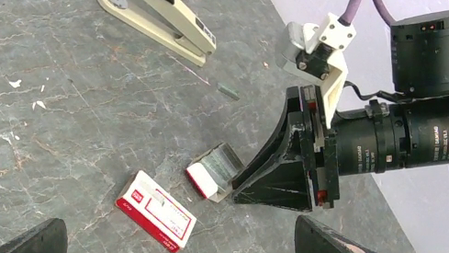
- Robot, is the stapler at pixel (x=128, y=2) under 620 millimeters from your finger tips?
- yes
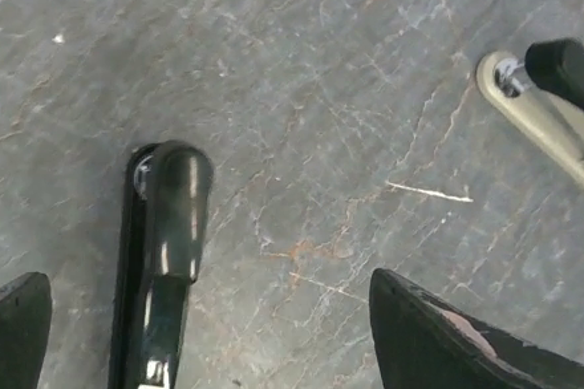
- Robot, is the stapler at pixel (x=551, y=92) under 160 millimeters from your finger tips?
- no
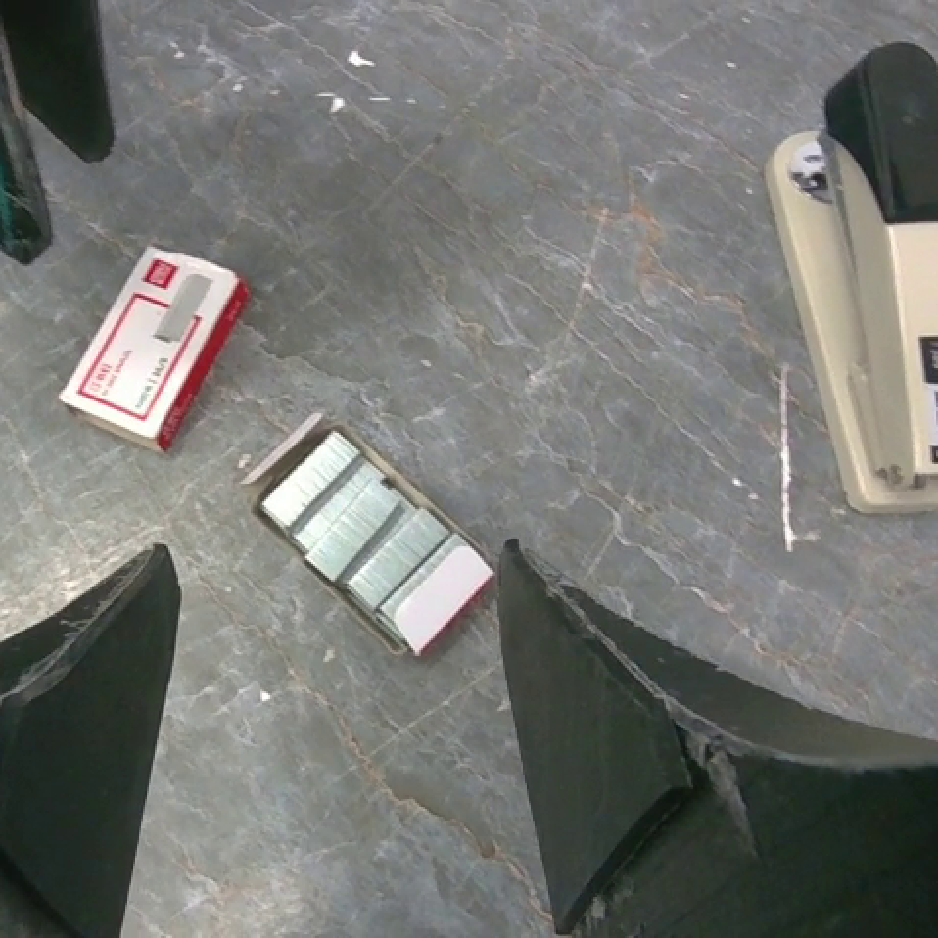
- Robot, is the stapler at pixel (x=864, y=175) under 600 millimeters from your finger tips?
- yes
